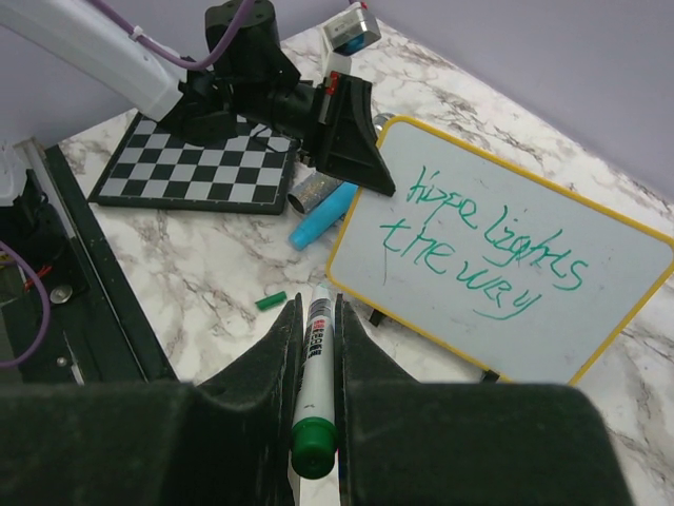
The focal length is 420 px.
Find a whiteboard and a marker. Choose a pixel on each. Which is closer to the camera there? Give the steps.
Whiteboard: at (513, 271), depth ≈ 42.0 cm
Marker: at (314, 431), depth ≈ 8.4 cm
Comparison: 8.4 < 42.0
Answer: marker
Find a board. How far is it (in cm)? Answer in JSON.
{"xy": [239, 174], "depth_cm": 65.6}
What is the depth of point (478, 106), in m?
0.743
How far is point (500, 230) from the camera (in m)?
0.412
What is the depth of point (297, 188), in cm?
61.6
